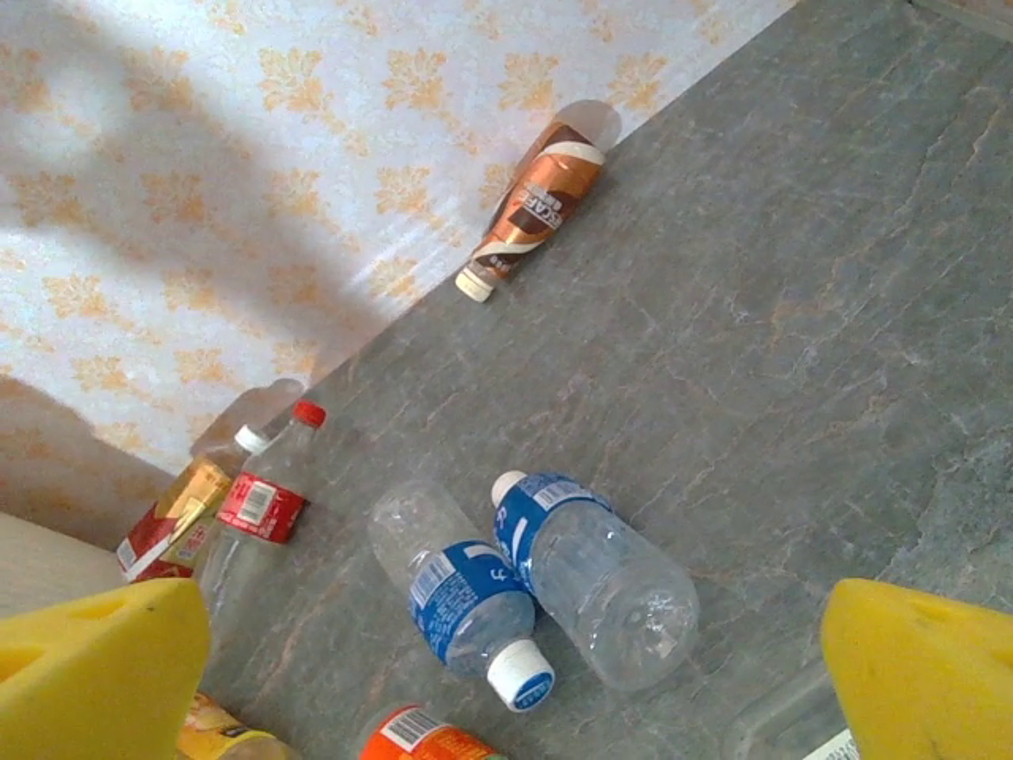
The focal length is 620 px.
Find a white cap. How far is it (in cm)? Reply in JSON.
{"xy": [523, 676], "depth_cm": 31.5}
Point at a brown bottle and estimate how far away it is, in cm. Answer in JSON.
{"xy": [557, 170], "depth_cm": 50.7}
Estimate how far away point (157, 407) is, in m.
0.661
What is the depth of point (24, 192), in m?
0.485
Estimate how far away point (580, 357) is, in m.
0.461
